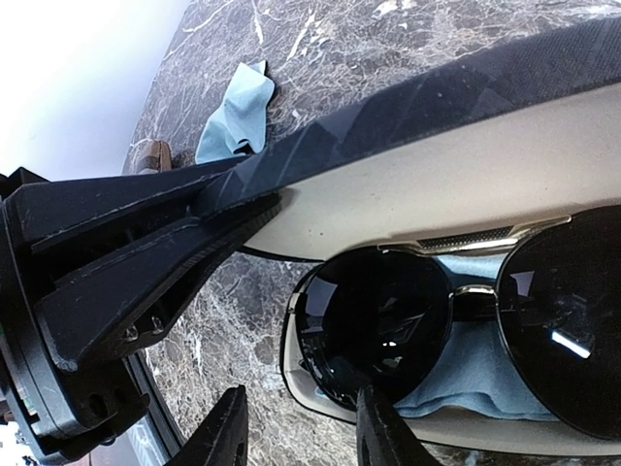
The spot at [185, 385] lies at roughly 9 in from the camera.
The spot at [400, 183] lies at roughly 3 in from the camera.
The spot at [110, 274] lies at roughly 3 in from the camera.
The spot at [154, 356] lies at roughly 11 in from the camera.
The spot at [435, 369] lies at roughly 3 in from the camera.
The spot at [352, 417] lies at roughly 4 in from the camera.
